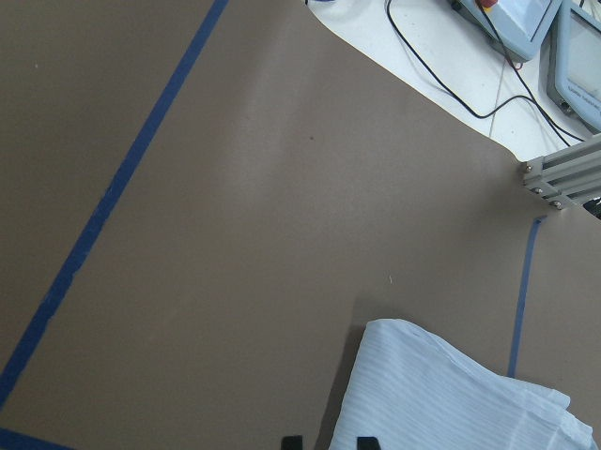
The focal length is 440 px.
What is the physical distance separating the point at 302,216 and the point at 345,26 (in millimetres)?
331

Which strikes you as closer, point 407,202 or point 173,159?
point 173,159

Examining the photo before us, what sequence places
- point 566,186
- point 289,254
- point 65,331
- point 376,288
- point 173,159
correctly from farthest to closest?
1. point 566,186
2. point 376,288
3. point 289,254
4. point 173,159
5. point 65,331

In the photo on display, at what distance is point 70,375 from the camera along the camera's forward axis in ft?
0.89

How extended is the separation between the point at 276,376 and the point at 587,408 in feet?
1.19

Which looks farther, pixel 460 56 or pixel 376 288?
pixel 460 56

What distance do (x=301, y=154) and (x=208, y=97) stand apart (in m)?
0.09

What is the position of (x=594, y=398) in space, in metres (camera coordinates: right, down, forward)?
(0.321, 0.188, 0.474)

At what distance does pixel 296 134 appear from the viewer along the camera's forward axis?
38.1 centimetres

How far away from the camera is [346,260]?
37.6 cm

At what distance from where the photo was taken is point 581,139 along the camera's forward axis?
751 millimetres

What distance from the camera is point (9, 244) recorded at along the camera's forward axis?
0.894 feet

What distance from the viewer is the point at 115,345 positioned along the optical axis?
0.29 m

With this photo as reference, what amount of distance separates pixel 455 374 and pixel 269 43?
343mm

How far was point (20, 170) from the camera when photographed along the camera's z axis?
284 mm

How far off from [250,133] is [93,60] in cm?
12.6

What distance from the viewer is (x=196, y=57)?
1.167 feet

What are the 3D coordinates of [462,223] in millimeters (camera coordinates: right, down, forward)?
(164, -4, 445)

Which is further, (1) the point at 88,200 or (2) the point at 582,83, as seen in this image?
(2) the point at 582,83

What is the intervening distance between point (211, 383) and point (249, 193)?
0.15 m

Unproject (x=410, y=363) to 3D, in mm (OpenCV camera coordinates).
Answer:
(95, 118, 378)

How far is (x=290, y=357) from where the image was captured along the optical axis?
33.6 cm

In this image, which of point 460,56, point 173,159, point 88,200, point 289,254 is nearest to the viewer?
point 88,200
